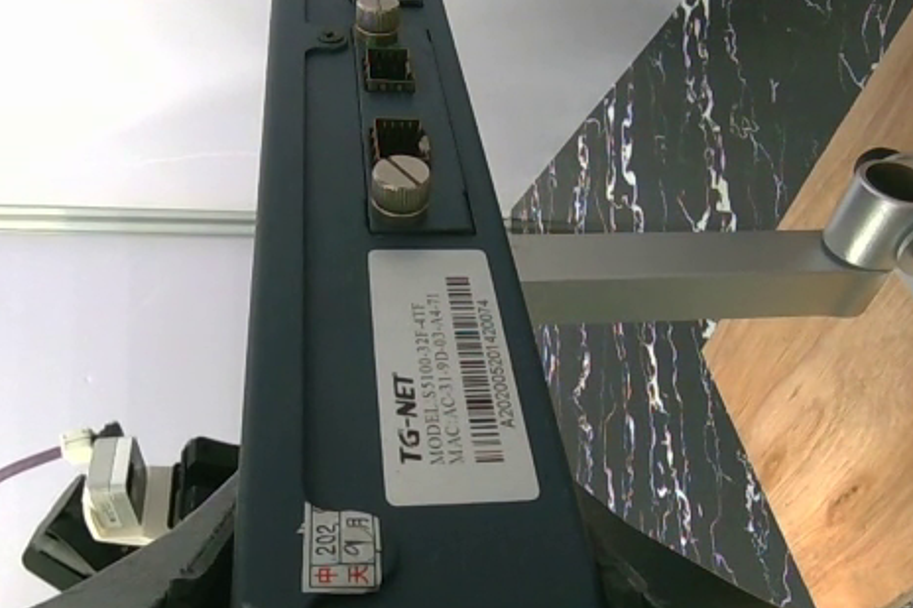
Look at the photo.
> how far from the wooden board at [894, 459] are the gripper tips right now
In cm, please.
34.7 cm
